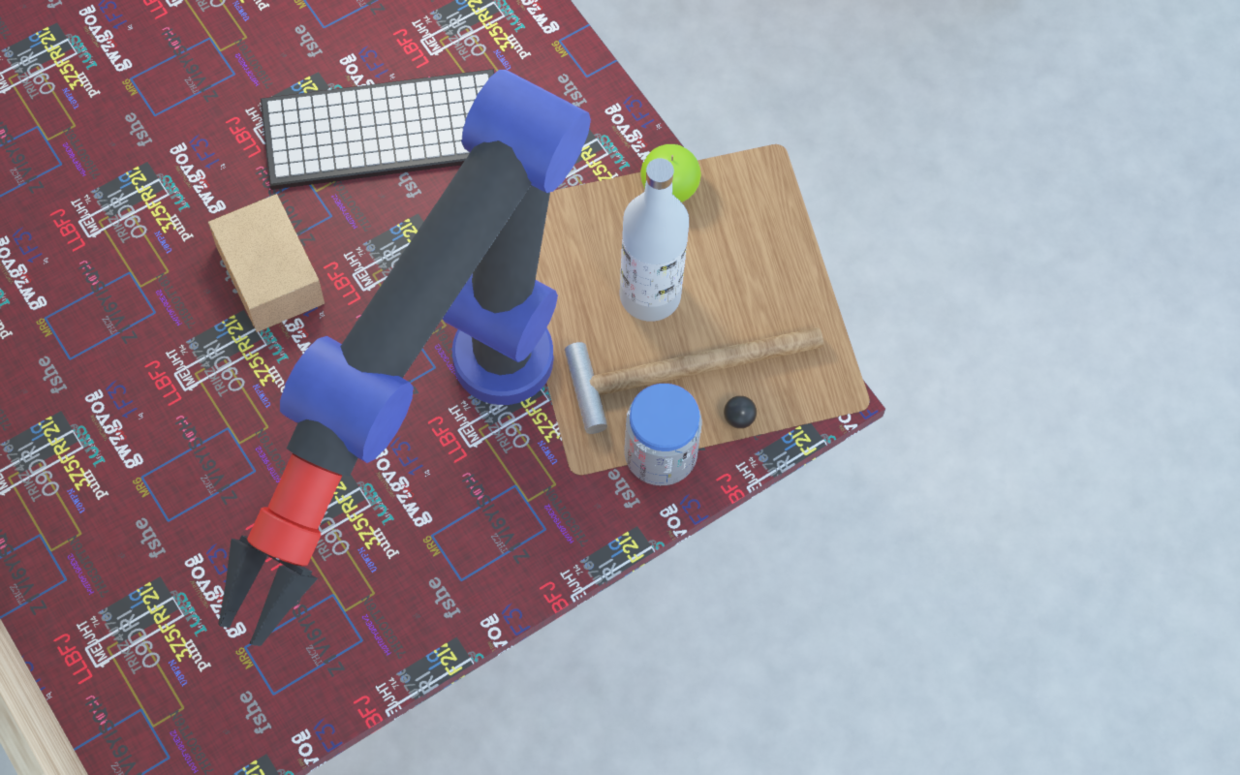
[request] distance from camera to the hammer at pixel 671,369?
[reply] 2.47m
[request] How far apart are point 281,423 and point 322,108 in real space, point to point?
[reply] 0.43m
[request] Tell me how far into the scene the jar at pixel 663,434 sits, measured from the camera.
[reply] 2.34m
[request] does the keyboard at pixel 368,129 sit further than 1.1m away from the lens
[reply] Yes
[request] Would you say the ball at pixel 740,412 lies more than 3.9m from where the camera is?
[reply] No
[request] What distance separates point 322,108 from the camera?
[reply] 2.62m
